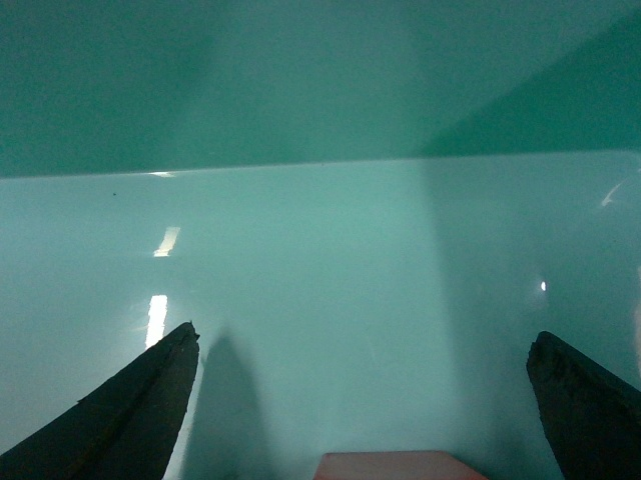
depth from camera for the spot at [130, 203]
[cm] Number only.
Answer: 12.4
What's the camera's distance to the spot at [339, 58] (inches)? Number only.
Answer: 3.5
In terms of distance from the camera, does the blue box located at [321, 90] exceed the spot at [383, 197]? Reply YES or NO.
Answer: NO
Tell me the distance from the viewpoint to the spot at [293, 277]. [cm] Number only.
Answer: 11.3
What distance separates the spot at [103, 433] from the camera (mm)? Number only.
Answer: 64
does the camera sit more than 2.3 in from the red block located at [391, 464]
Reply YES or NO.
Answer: YES
